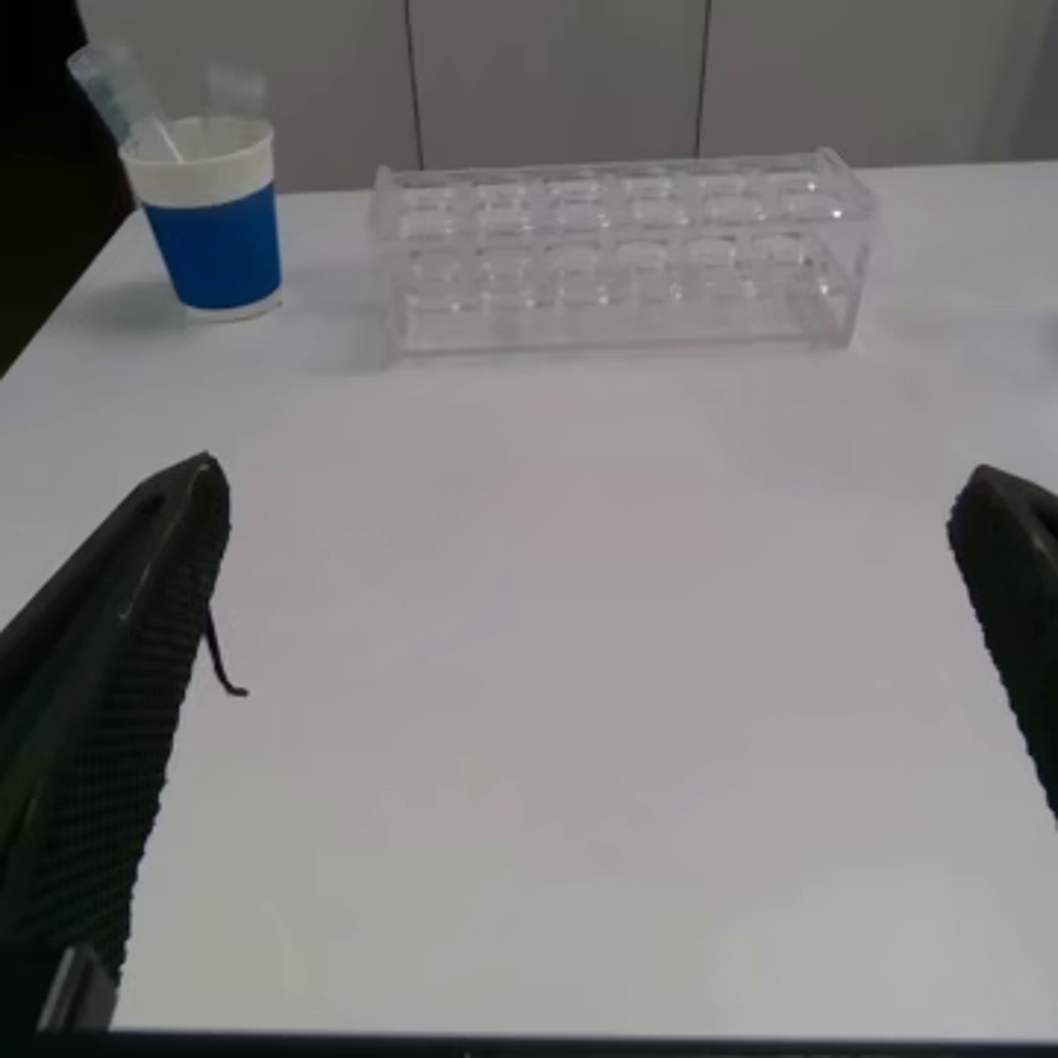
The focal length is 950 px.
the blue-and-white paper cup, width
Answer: 0.063 m
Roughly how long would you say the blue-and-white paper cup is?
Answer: 0.105 m
